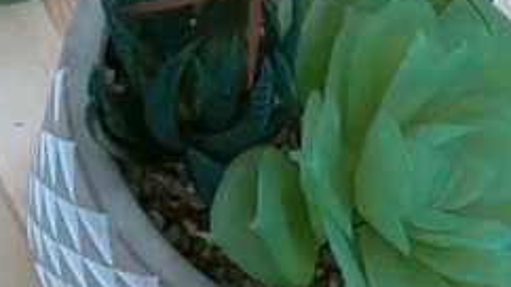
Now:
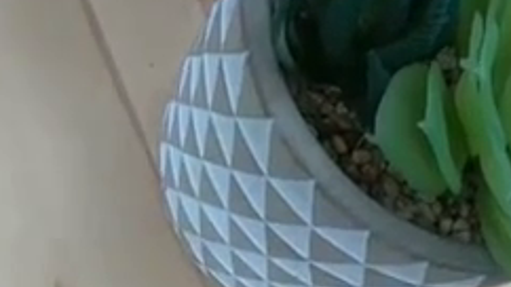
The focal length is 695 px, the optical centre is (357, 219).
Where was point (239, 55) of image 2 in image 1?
[69, 144]
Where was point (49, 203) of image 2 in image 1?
out of view
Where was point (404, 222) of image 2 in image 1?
out of view
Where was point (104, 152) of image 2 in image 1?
out of view
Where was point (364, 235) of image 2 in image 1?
out of view
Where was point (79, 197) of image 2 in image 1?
out of view
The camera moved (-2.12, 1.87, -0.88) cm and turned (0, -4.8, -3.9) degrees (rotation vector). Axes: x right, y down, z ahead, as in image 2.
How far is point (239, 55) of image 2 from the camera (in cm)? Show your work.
In image 1: (69, 144)
Lens distortion: small
Without the rotation = (69, 144) rotated by (0, 4.8, 3.9) degrees = (141, 129)
Disparity in x = 141 − 239 = -98 px
Pixels from centre = 141 − 357 = -216 px
Depth = (focal length × move right − pixels from centre × move ahead) / disparity = (695 × (-2.12) − (-216) × (-0.88)) / (-98) = (-1473.4 − 190.08) / (-98) = -1663.48 / (-98) = 17.0 cm
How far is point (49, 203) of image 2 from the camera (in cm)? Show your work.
In image 1: out of view, so can't triangulate
Estimated depth ≈ 25.1 cm
